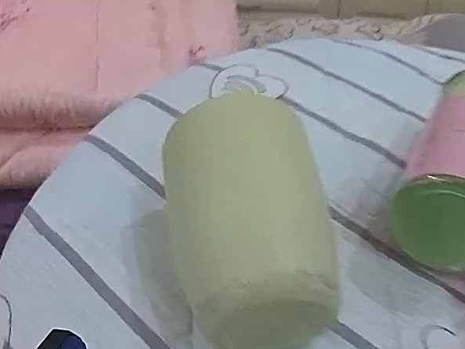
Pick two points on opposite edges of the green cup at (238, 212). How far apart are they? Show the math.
True span ~ 7.3 cm
Endpoints: (167, 228), (325, 194)
Apparent span = sqrt((325 - 167)**2 + (228 - 194)**2) = 162 px
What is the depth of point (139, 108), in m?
0.354
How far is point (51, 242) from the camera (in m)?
0.251
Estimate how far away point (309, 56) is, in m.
0.427
